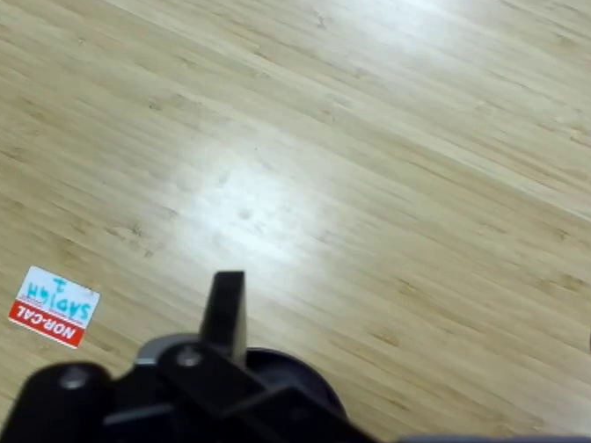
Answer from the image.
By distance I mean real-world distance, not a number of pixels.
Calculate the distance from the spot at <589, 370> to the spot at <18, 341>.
Roughly 35.0 cm
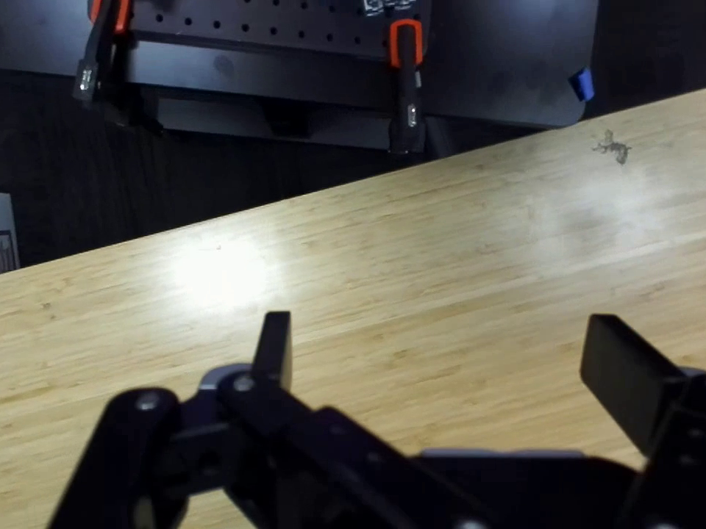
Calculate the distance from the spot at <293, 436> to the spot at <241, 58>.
Roughly 45.8 cm
